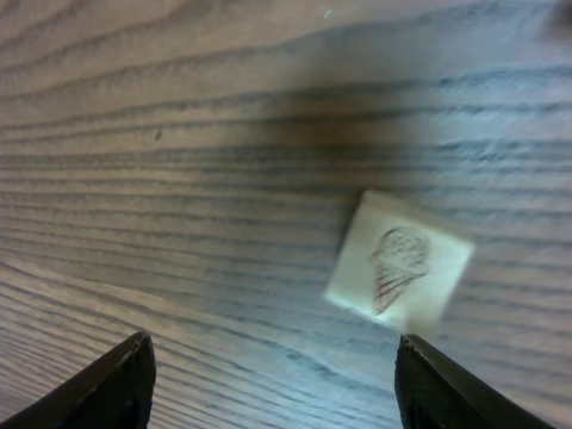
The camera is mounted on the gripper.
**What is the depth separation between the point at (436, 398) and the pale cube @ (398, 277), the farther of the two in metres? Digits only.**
0.029

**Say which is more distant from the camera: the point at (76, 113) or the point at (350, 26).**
point at (76, 113)

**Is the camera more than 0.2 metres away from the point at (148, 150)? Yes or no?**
no

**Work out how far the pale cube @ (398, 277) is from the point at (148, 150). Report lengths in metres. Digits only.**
0.102

